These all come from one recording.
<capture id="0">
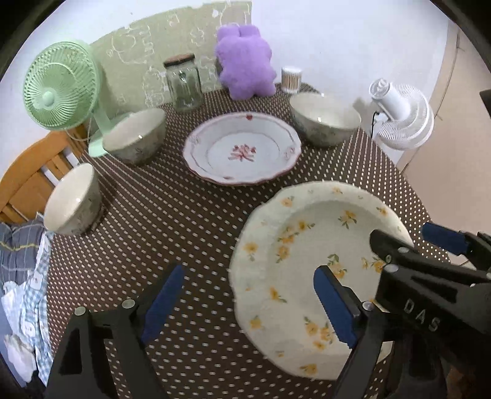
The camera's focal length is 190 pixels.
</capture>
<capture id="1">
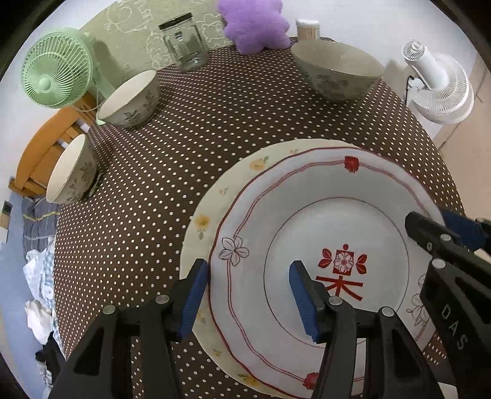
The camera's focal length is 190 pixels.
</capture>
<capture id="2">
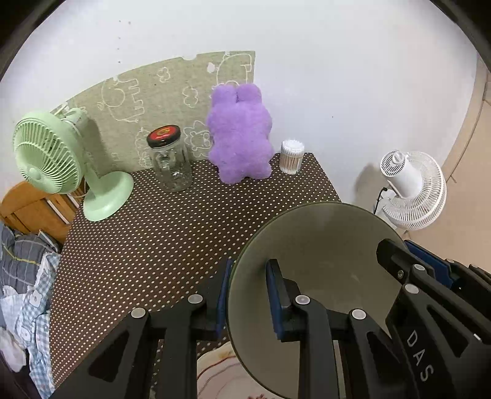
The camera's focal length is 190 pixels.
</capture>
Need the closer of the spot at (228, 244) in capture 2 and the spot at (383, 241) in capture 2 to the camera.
The spot at (383, 241) in capture 2, I think.

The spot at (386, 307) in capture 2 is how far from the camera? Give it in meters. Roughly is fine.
I'd say 0.10 m.

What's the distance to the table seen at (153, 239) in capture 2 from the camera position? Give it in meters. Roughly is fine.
Looks like 0.33 m.

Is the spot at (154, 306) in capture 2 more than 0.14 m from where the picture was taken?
Yep.

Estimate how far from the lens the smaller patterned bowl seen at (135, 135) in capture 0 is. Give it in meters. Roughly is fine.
Estimated at 0.29 m.

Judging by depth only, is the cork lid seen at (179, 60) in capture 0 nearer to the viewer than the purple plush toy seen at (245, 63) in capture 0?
Yep.

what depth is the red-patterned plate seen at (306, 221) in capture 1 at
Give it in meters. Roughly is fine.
It's roughly 0.13 m from the lens.

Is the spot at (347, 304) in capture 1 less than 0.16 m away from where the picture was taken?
Yep.

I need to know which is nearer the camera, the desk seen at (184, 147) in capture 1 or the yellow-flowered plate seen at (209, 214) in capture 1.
The yellow-flowered plate.

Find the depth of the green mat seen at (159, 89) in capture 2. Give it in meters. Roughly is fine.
Somewhere near 0.32 m.

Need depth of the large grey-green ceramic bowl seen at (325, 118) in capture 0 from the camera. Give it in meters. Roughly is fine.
Depth: 0.30 m.

